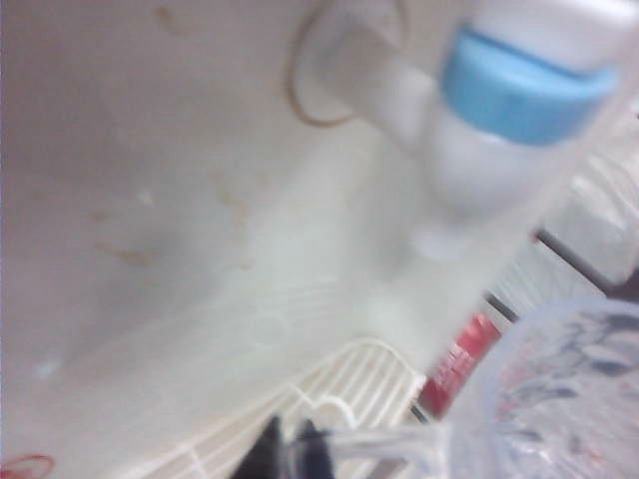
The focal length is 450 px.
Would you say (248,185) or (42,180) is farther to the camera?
(248,185)

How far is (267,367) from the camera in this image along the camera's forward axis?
0.212 meters

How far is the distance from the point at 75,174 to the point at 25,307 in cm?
3.9

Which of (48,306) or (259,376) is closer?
(48,306)

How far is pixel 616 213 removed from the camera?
1.163 ft

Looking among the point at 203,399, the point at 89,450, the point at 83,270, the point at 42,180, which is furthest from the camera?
the point at 203,399

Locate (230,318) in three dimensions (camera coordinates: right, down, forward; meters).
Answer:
(-0.036, 0.029, 0.167)

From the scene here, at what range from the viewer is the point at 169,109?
0.093m

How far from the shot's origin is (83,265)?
10.8 cm

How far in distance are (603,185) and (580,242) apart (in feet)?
0.174

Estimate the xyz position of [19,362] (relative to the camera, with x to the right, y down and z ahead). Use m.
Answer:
(-0.080, 0.032, 0.118)

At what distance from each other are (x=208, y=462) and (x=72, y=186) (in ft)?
0.490

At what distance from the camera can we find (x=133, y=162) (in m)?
0.096

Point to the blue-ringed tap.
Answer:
(524, 85)

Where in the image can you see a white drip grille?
(339, 399)

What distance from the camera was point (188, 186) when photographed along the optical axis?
0.110m

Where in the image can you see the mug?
[574,399]

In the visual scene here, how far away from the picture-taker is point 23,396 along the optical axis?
0.129 m

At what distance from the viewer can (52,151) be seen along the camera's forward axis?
0.276 feet

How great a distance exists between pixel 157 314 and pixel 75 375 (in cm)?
2.9
